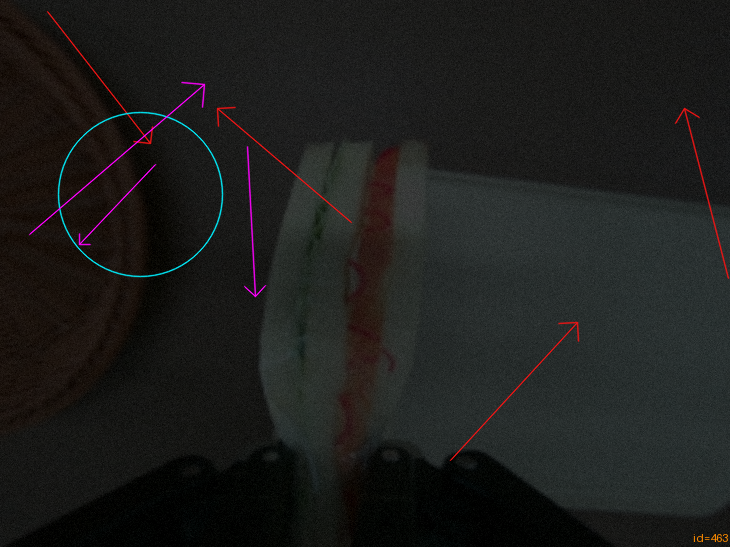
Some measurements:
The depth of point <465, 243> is 332 mm.
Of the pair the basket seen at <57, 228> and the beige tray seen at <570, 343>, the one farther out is the beige tray.
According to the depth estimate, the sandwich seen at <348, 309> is 129 mm from the camera.
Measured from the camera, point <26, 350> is 323 mm away.
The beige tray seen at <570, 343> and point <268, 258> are 248 mm apart.
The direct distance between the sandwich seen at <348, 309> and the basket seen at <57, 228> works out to 276 mm.
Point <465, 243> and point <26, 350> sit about 333 mm from each other.
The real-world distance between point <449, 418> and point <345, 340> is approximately 269 mm.
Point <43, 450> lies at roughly 354 mm from the camera.
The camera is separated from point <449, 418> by 364 mm.
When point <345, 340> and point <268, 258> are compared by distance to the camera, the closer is point <345, 340>.
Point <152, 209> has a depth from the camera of 314 mm.
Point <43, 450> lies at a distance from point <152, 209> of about 220 mm.
